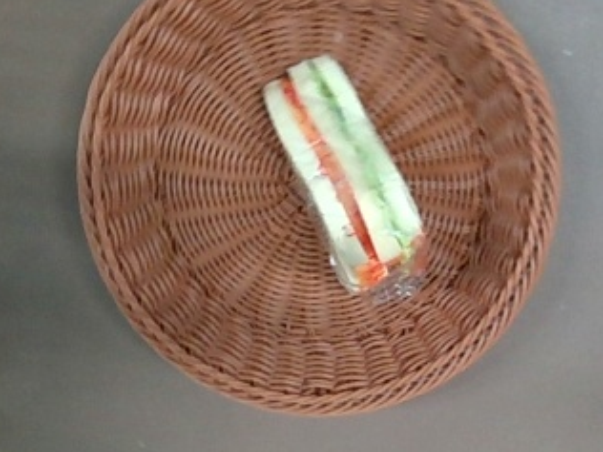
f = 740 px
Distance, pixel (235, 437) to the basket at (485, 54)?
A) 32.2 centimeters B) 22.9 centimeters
A) 32.2 centimeters
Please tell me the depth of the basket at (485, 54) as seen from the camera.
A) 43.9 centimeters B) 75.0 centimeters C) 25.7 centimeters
A) 43.9 centimeters
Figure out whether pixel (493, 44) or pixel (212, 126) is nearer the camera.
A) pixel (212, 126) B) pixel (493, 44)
B) pixel (493, 44)
